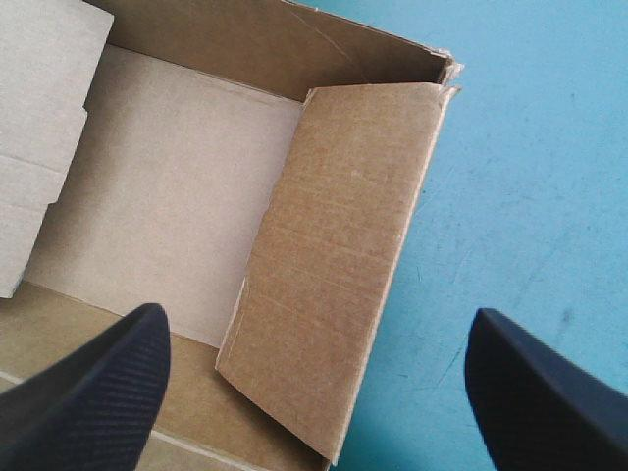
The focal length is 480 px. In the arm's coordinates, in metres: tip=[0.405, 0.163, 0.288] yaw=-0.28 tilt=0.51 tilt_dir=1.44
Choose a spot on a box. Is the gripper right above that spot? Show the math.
Box: pixel (249, 167)
Spot straight below the gripper: (337, 303)
Error right in the image ≈ -0.063 m
Error up in the image ≈ 0.091 m
Image right, in the arm's axes = (cos(yaw), sin(yaw)) = (cos(-0.28), sin(-0.28)) = (0.961, -0.276)
Image up, in the arm's axes = (-sin(yaw), cos(yaw)) = (0.276, 0.961)
Move = error right × image right + error up × image up = -0.063 × (0.961, -0.276) + 0.091 × (0.276, 0.961) = (-0.035, 0.105) m
New position = tip + move = (0.405, 0.163) + (-0.035, 0.105) = (0.370, 0.268) m
Distance to move = √((-0.035)² + 0.105²) = 0.111 m
Lined up (within 0.02 m)? 0.111 ≥ 0.02, so no
